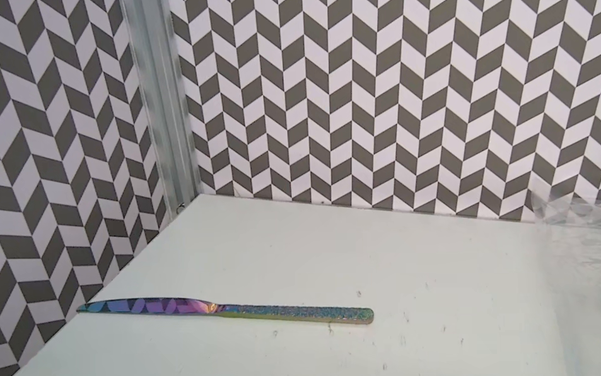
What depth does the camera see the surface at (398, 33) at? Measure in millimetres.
426 millimetres.

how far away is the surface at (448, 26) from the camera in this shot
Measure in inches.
16.2 inches.

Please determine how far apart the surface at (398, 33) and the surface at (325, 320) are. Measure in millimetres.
275 millimetres.

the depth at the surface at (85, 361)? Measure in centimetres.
30.0 centimetres.

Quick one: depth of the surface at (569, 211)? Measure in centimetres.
43.0 centimetres.

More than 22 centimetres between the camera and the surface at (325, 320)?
Yes.

